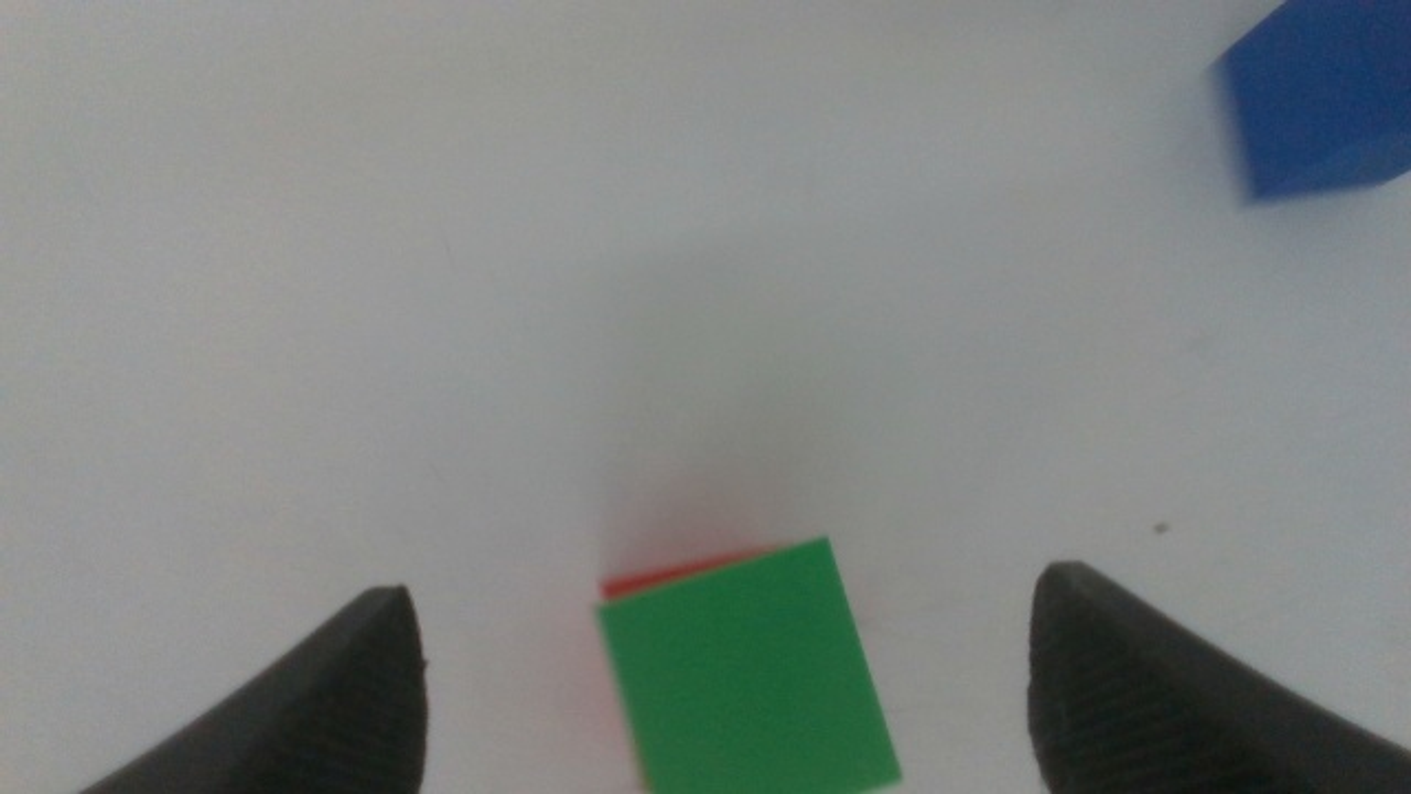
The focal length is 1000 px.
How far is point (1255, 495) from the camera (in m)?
0.316
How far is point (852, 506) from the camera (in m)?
0.307
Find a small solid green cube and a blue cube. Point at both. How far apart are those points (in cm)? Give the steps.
Small solid green cube: pixel (752, 704), depth ≈ 18.4 cm
Blue cube: pixel (1315, 67), depth ≈ 30.0 cm
Difference across the image ≈ 23.3 cm
Depth difference = 30.0 − 18.4 = 11.6 cm
Total distance = √(difference across the image² + depth difference²) = √(23.3² + 11.6²) = 26.0 cm
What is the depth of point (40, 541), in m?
0.288
